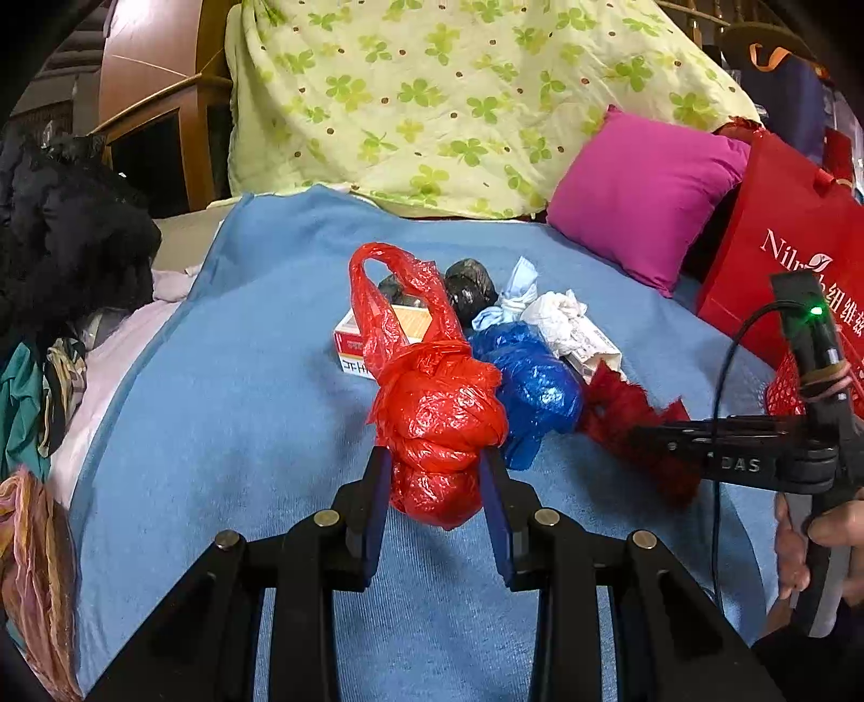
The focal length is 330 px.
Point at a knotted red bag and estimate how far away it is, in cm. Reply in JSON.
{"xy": [437, 427], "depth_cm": 12.0}
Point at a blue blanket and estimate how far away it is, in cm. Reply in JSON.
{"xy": [243, 378], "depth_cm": 26.6}
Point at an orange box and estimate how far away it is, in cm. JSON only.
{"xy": [351, 346], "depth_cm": 26.0}
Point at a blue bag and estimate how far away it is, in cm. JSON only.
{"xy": [534, 384], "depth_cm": 18.9}
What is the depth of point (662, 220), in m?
0.400
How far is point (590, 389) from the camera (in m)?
0.231
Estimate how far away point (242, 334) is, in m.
0.321
